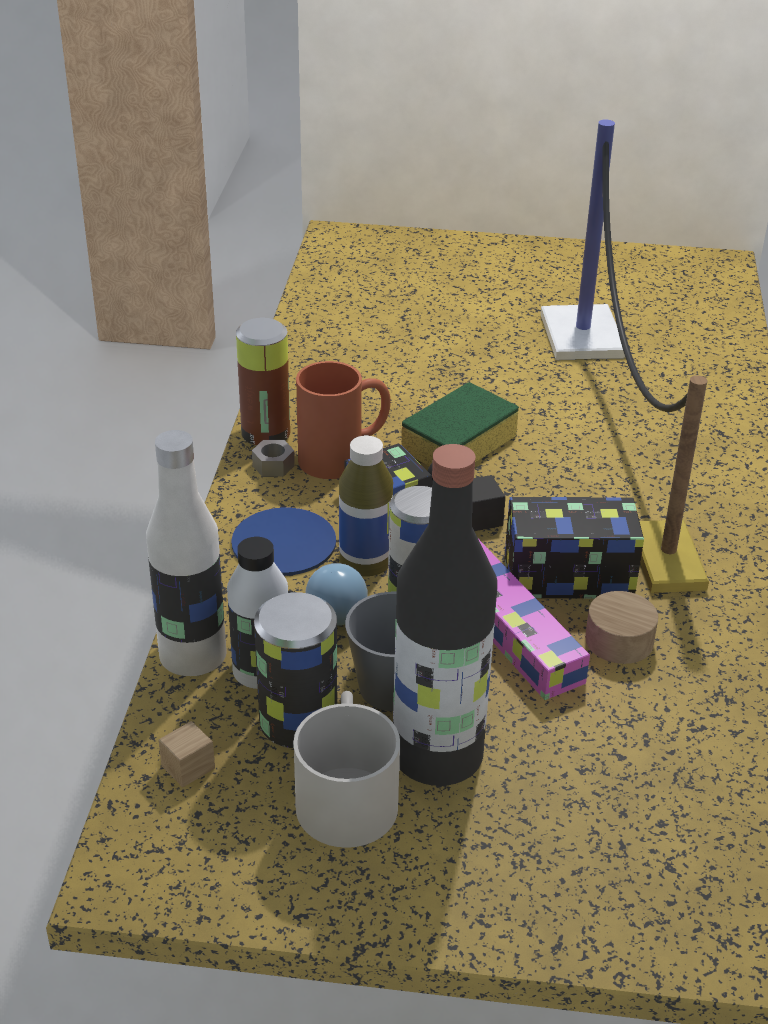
Prompt: Which is further into the scene, the bottle seen at [444, 633] or the nut seen at [273, 458]?
Response: The nut.

Prompt: From the camera, how far is the can seen at [263, 380]? Give it in inches.
Response: 58.2 in.

Prompt: The mug seen at [346, 755] — depth? Give it in inches.
Response: 45.6 in.

Prompt: distance camera point [456, 782]
Give it in inches.
Response: 45.7 in.

Prompt: How much distance lies between the nut seen at [273, 458] and the bottle seen at [444, 633], point to point? Give it in inches.
Response: 18.8 in.

Prompt: Please compare point [74, 721] and point [699, 713] and say which is nearer to the camera.
Response: Point [699, 713].

Prompt: Of point [101, 280] and point [259, 542], which has the smaller depth?
Response: Point [259, 542].

Prompt: Depth reading at point [176, 549]? Give it in inches.
Response: 46.1 in.

